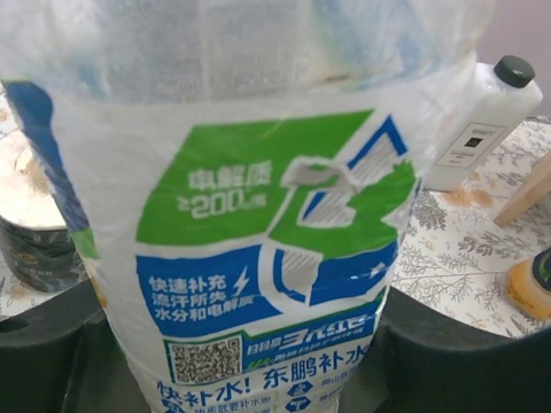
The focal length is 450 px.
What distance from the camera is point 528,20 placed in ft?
2.054

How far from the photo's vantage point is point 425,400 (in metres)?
0.061

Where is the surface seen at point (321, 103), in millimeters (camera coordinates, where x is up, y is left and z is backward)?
(10, -5, -45)

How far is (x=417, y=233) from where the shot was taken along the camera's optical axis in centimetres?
53.1

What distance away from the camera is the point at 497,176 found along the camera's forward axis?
63.7 cm

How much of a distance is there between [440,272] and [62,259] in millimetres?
385

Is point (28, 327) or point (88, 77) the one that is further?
point (28, 327)

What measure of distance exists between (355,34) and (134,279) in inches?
1.48

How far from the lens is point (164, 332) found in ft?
0.202

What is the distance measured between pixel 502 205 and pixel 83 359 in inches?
24.58

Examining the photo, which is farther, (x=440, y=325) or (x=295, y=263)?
(x=440, y=325)

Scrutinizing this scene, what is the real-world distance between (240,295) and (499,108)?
48.1cm

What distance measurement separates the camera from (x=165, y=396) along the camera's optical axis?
0.247 ft

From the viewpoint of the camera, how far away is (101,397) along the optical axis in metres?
0.077

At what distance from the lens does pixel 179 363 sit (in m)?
0.067

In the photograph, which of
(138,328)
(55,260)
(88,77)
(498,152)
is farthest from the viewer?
(498,152)

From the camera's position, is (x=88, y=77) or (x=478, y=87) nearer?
(x=88, y=77)

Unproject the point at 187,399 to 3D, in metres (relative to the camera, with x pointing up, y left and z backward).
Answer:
(-0.032, 0.015, -0.075)

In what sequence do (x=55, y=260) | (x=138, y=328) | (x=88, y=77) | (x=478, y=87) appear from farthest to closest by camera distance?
1. (x=478, y=87)
2. (x=55, y=260)
3. (x=138, y=328)
4. (x=88, y=77)

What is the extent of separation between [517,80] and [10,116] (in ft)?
1.713

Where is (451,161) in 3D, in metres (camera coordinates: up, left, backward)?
(0.053, -0.203, -0.531)

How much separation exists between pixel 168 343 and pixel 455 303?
479 millimetres

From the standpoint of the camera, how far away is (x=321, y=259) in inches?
2.31
